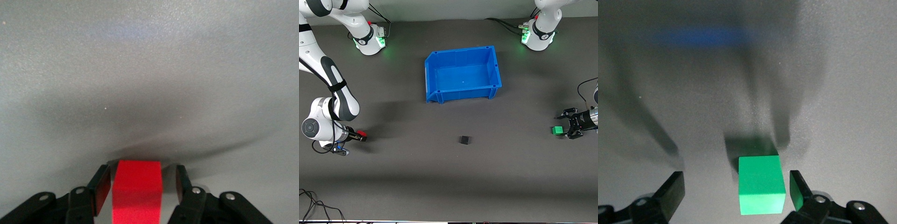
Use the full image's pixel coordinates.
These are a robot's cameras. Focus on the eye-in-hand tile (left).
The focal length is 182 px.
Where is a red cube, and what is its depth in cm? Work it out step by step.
Position in the image: (138, 187)
Edges: (112, 191), (162, 191)
Span in the image = 162 − 112 = 50 px
Physical span ≈ 3.4 cm
Depth = focal length × physical span / span in the image = 182 × 3.4 / 50 = 12.4 cm
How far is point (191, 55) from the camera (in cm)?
13.1
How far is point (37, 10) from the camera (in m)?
0.12
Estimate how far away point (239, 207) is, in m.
0.10
